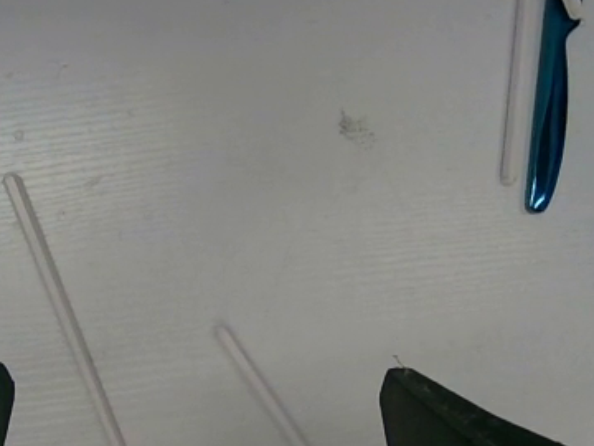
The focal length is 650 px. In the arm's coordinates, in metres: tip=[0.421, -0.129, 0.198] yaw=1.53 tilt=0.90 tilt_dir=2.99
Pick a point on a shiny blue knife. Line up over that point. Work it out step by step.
Shiny blue knife: at (550, 154)
Going straight down, the gripper lands at: (158, 343)
Offset right in the image ≈ 0.206 m
Offset up in the image ≈ 0.100 m
Image right, in the arm's axes = (cos(yaw), sin(yaw)) = (cos(1.53), sin(1.53)) = (0.041, 0.999)
Image up, in the arm's axes = (-sin(yaw), cos(yaw)) = (-0.999, 0.041)
Move = offset right × image right + offset up × image up = 0.206 × (0.041, 0.999) + 0.100 × (-0.999, 0.041) = (-0.091, 0.210) m
Target = tip + move = (0.421, -0.129) + (-0.091, 0.210) = (0.330, 0.081) m
Length of the move = √((-0.091)² + 0.210²) = 0.229 m
Lined up before the move (within 0.02 m)? 0.229 ≥ 0.02, so no
